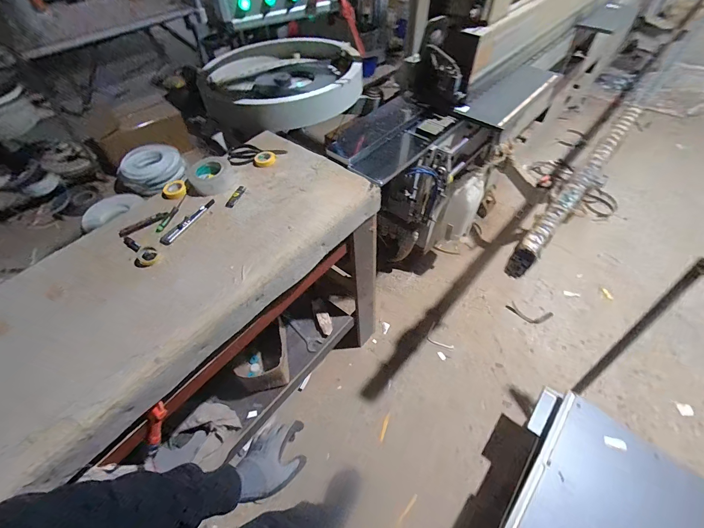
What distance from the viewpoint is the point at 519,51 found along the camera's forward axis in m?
1.337

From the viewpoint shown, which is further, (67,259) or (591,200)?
(591,200)

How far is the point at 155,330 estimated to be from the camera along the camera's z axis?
0.686 metres

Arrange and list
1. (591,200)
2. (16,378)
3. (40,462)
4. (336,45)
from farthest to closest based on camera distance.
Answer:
(591,200) → (336,45) → (16,378) → (40,462)

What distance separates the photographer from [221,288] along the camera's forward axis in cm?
73.1

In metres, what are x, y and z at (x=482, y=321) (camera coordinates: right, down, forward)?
(0.710, 0.312, 1.772)

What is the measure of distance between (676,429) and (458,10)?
199.1 centimetres

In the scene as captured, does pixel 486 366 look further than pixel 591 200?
No

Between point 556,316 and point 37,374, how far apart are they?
6.970 ft

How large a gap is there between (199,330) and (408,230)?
1.213 m

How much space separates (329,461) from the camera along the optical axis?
1385mm

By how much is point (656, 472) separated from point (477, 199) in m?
1.175

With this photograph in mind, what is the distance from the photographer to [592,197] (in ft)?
7.676

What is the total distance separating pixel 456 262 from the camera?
6.674 ft

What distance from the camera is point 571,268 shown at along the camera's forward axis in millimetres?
2030

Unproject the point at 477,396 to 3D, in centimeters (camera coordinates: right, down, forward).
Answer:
(59.2, 62.4, 153.3)

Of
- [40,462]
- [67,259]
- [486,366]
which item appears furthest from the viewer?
[486,366]

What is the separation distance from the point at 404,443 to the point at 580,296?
1.348 m

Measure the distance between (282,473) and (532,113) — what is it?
2368mm

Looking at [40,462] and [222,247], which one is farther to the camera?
[222,247]

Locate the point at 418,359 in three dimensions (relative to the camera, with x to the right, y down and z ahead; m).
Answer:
(0.340, 0.487, 1.657)

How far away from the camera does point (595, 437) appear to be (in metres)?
1.148

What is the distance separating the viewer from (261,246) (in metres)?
0.817
